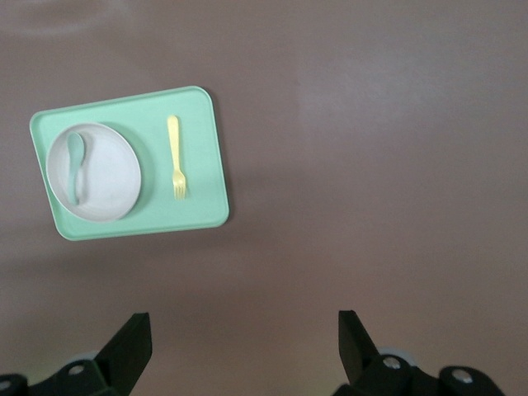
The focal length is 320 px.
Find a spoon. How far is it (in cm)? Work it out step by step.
Pixel: (76, 143)
Edge pixels: (75, 133), (76, 204)
Size in the image = sqrt((76 - 75)^2 + (204 - 133)^2) = 71 px
Real size ≈ 14.5 cm
Distance = focal length * real size / size in the image = 320 * 14.5 / 71 = 65.4 cm
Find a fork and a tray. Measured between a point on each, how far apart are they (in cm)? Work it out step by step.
Fork: pixel (173, 125), depth ≈ 60.1 cm
Tray: pixel (138, 117), depth ≈ 61.0 cm
Gap across the image ≈ 7.3 cm
Depth gap = 61.0 - 60.1 = 0.9 cm
Total distance = sqrt(gap across the image^2 + depth gap^2) = sqrt(7.3^2 + 0.9^2) = 7.4 cm
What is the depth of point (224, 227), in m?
0.63
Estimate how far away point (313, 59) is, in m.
0.55
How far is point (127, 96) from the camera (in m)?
0.60
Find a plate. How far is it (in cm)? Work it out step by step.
Pixel: (109, 176)
Edge pixels: (93, 123), (93, 221)
Size in the image = 221 - 123 = 98 px
Real size ≈ 19.7 cm
Distance = focal length * real size / size in the image = 320 * 19.7 / 98 = 64.3 cm
